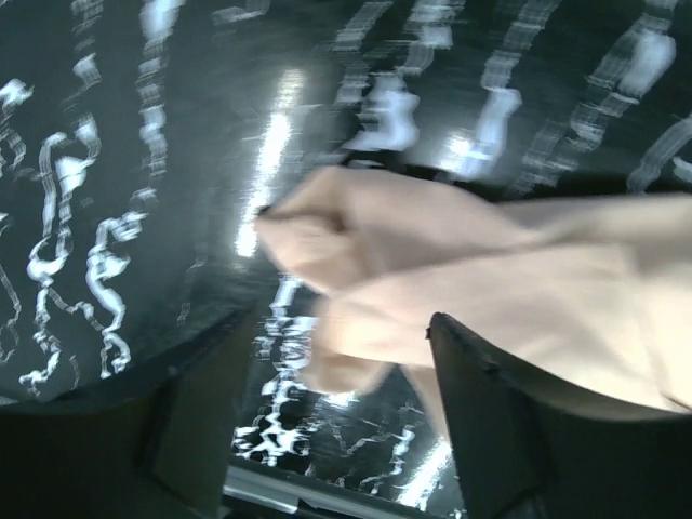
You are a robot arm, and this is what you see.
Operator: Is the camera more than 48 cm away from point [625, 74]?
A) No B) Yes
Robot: A
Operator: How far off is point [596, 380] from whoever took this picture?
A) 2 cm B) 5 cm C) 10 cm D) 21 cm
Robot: D
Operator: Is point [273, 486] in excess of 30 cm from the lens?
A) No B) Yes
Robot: B
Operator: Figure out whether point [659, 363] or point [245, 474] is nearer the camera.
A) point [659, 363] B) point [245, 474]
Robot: A
